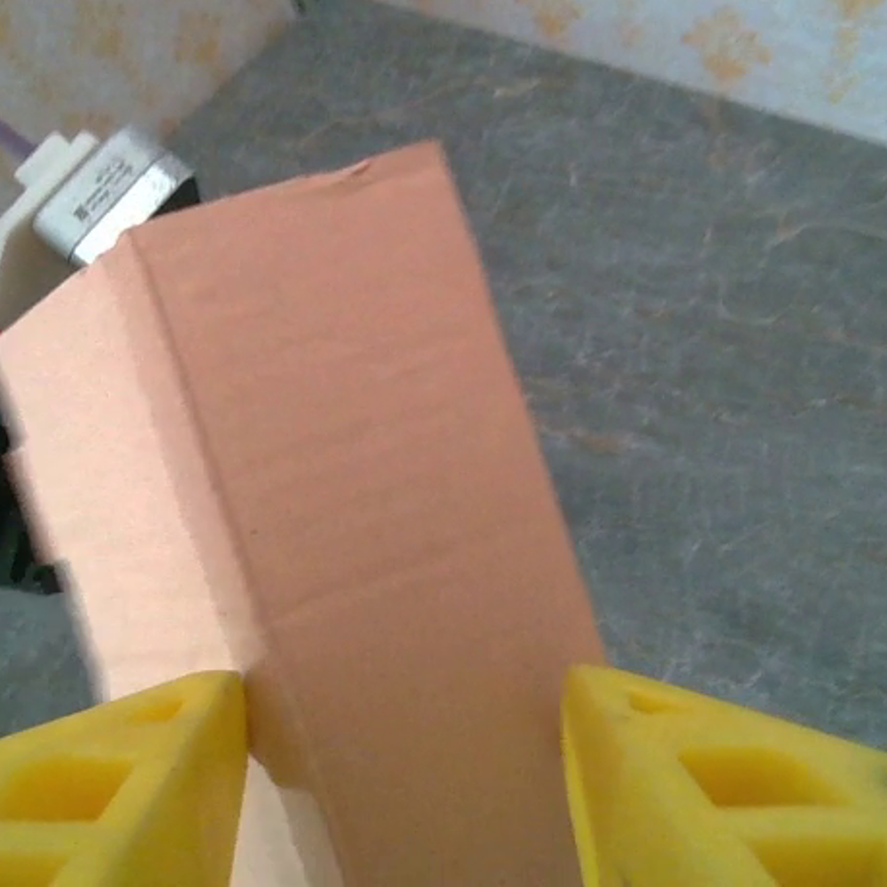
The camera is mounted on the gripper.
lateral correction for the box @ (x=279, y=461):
14 millimeters to the left
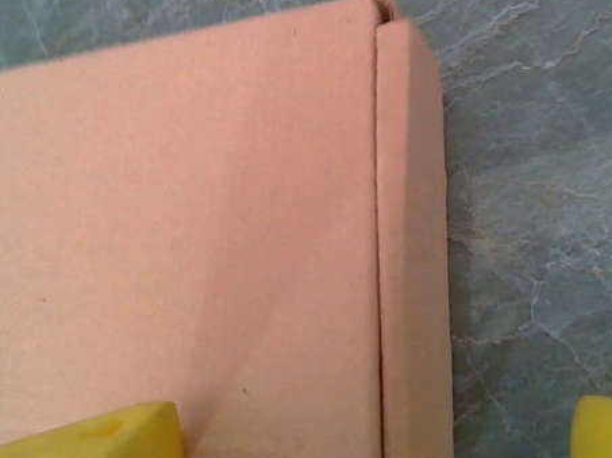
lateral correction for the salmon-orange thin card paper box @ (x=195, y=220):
35 millimeters to the left
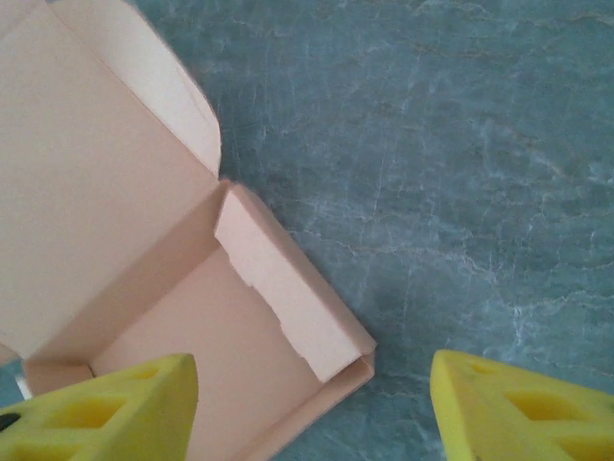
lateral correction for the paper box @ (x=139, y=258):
87 millimeters to the left
